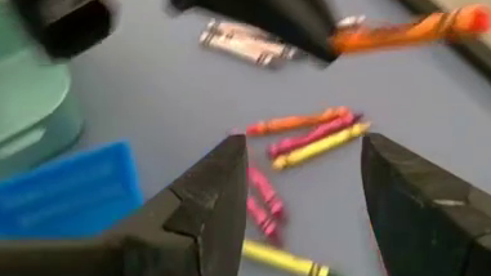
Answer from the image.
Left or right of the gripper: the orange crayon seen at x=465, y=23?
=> Right.
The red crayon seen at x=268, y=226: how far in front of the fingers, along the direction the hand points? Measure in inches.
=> 6.1 inches.
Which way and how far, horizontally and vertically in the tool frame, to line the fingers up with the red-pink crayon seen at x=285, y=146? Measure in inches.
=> 0.2 inches to the right, then 4.3 inches down.
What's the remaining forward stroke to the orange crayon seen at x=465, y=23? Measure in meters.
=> 0.025 meters.
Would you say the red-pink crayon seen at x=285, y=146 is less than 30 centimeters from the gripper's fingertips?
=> Yep.
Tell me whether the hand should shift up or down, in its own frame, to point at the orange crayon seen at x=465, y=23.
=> Up.
